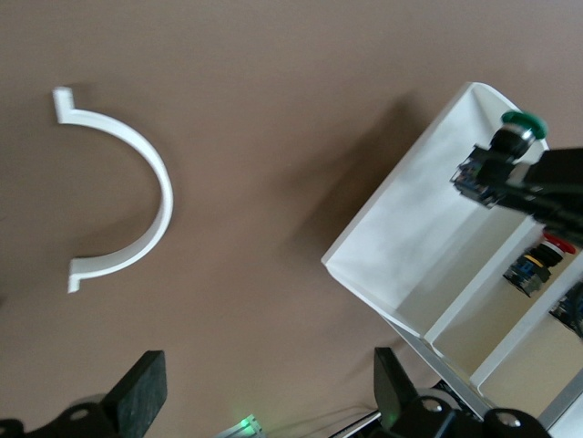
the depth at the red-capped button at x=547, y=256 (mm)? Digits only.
412
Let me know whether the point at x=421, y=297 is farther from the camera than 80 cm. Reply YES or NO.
NO
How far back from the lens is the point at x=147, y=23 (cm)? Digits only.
29.9
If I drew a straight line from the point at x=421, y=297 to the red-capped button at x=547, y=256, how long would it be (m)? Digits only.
0.152
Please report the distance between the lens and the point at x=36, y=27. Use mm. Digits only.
272
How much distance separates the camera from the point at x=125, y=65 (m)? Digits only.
0.306
